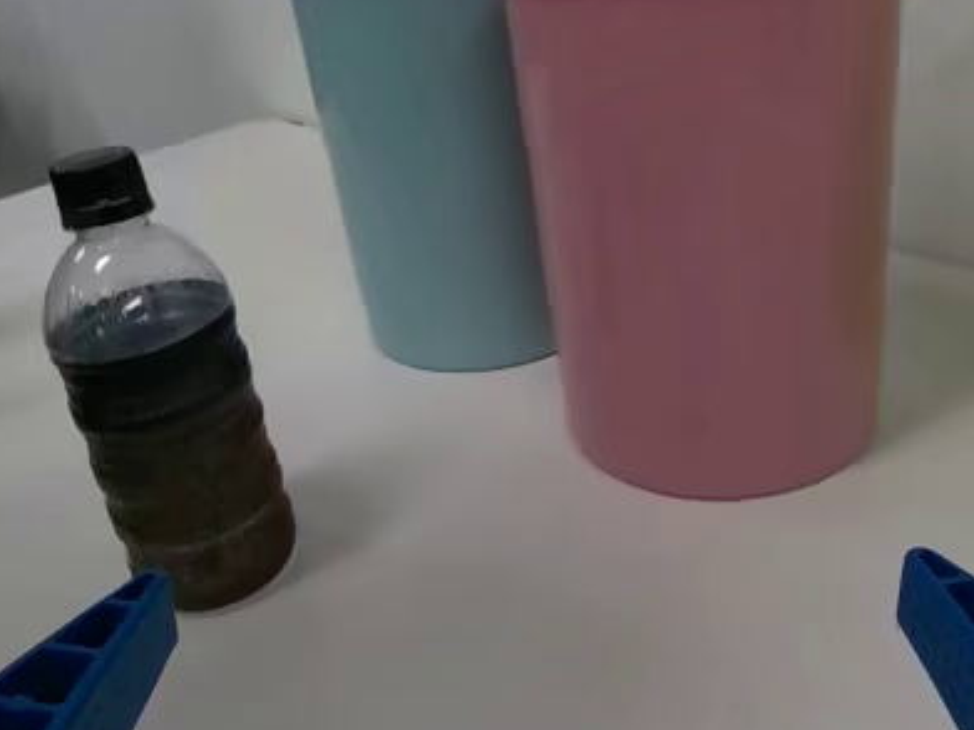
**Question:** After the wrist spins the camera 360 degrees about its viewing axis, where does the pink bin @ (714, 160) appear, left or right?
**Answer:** right

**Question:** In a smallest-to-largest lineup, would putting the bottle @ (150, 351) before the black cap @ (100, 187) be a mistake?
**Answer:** yes

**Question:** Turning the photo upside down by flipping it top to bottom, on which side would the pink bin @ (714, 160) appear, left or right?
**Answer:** right

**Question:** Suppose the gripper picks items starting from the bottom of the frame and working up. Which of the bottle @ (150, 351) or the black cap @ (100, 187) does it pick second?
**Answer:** the black cap

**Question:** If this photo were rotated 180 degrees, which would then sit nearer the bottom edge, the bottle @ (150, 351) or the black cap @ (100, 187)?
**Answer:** the black cap

